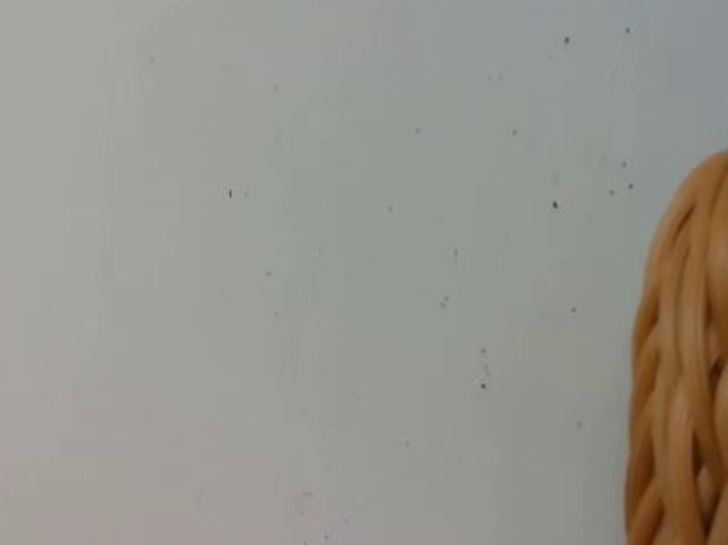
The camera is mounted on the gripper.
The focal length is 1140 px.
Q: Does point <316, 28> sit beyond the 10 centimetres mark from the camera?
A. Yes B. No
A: A.
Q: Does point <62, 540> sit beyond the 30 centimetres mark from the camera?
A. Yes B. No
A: B.
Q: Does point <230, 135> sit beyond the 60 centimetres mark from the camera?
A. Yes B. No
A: B.
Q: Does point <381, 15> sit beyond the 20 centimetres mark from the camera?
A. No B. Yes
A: B.
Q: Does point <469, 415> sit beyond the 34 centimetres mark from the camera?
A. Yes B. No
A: B.
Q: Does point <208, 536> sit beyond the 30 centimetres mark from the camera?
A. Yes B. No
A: B.
